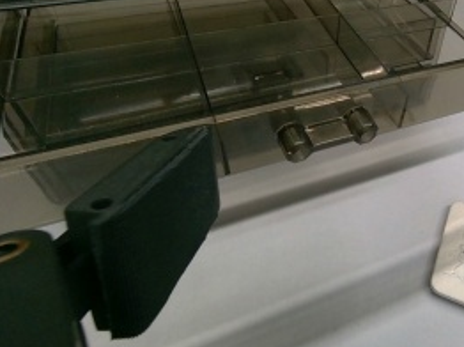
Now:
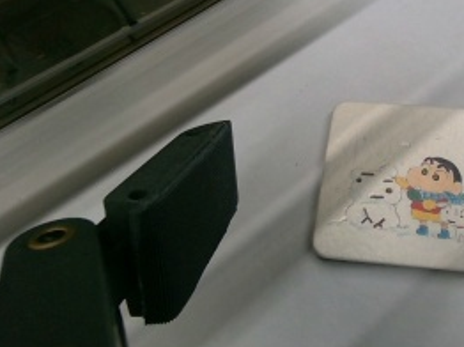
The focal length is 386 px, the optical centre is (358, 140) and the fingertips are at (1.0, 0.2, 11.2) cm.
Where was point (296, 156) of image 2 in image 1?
[422, 227]
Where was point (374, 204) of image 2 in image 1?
out of view
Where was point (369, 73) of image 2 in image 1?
out of view
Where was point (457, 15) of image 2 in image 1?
out of view
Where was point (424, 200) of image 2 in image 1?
out of view
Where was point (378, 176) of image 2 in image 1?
out of view
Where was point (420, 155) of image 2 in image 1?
out of view
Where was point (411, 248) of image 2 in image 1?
out of view
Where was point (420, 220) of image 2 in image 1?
out of view
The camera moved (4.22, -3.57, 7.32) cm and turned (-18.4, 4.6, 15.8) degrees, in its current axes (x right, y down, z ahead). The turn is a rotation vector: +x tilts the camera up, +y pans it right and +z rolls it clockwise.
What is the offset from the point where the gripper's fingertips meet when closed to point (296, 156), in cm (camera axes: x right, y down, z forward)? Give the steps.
In image 1: (422, 227)
Lens distortion: small
Without the rotation = (422, 227) rotated by (18.4, -4.6, -15.8) degrees = (394, 87)
Shift in x = 394 - 296 = 98 px
Pixels from centre = 394 - 358 = 36 px
Depth = (focal length · move right - pixels from centre · move ahead) / shift = (386 · 4.22 - 36 · 7.32) / 98 = (1628.92 - 263.52) / 98 = 1365.4 / 98 = 13.9 cm
Right of the camera = (x - centre x) · depth / focal length = (296 - 358) · 13.9 / 386 = -2.2 cm
Down from the camera = (y - centre y) · depth / focal length = (156 - 140) · 13.9 / 386 = 0.6 cm
Offset = (right, down, depth) - fingertips = (-2.2, 0.6, 13.9) - (1.0, 0.2, 11.2) = (-3.2, 0.4, 2.7) cm
Would the fingertips close on that exact spot? no
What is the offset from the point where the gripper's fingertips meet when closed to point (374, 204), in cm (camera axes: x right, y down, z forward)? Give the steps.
In image 1: out of view, so can't triangulate
Depth by eye ≈ 12.9 cm
Right of the camera = (x - centre x) · depth / focal length = (374 - 358) · 12.9 / 386 = 0.5 cm
Down from the camera = (y - centre y) · depth / focal length = (204 - 140) · 12.9 / 386 = 2.1 cm
Offset = (right, down, depth) - fingertips = (0.5, 2.1, 12.9) - (1.0, 0.2, 11.2) = (-0.5, 1.9, 1.7) cm
Would the fingertips close on that exact spot? no
